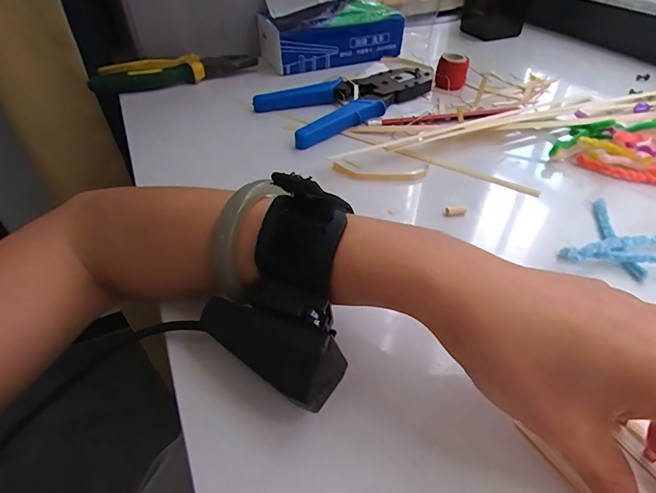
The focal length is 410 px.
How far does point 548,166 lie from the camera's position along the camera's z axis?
364mm

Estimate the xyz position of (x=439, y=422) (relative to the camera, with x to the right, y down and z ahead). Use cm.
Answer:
(5.3, 8.3, 19.2)

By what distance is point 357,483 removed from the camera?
0.561 feet

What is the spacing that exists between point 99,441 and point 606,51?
1.30 meters

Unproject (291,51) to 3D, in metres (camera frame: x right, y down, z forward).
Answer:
(-0.045, -0.241, 0.501)

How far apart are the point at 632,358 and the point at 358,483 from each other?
0.11 meters

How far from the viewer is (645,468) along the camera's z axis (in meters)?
0.18

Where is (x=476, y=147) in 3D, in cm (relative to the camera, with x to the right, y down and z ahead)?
(13.6, -9.0, 37.2)

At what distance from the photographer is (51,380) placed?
1.09 metres

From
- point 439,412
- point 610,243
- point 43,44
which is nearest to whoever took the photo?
point 439,412

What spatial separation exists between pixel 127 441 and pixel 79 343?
0.34 metres

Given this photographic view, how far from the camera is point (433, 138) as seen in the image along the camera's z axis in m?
0.37

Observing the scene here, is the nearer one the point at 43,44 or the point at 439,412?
the point at 439,412

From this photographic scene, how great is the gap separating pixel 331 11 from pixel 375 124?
20.9 cm

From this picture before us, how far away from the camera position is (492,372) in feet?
0.48

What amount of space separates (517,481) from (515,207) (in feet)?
0.83

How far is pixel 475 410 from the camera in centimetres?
19.5

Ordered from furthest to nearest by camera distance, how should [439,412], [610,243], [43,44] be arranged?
[43,44] → [610,243] → [439,412]

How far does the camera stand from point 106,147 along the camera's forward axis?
0.62 meters

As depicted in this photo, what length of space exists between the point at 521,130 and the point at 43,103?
565mm

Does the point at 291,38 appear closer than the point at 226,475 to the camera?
No

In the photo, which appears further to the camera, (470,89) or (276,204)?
(470,89)

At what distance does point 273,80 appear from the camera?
51.7 centimetres
